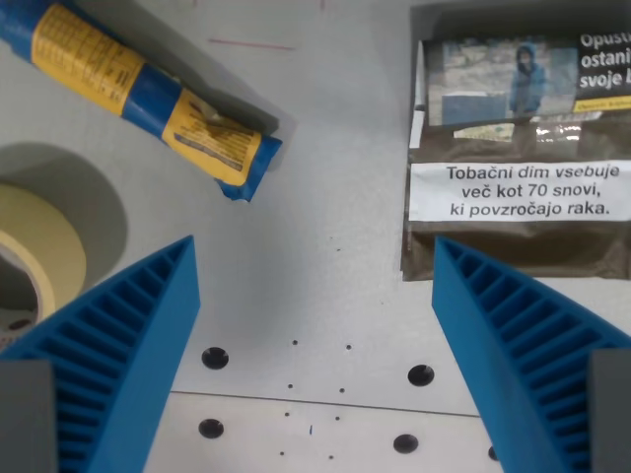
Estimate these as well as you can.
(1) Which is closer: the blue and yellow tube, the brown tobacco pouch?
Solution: blue and yellow tube
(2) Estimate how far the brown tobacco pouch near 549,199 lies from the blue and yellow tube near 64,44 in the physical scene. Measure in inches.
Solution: 10.7
